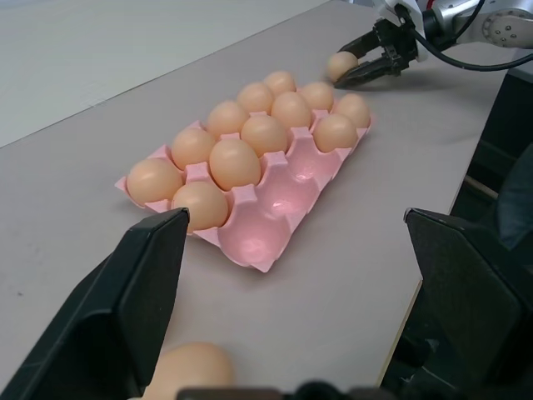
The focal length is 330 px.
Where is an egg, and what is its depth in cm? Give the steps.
Location: (234, 162)
Edge pixels: (209, 168), (257, 158)
Size in the image = sqrt((257 - 209)^2 + (168 - 158)^2) = 49 px
True size ≈ 3.8 cm
Depth = focal length * true size / size in the image = 330 * 3.8 / 49 = 25.6 cm
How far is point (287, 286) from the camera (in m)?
0.226
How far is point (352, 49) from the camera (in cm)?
43.9
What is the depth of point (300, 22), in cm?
61.2
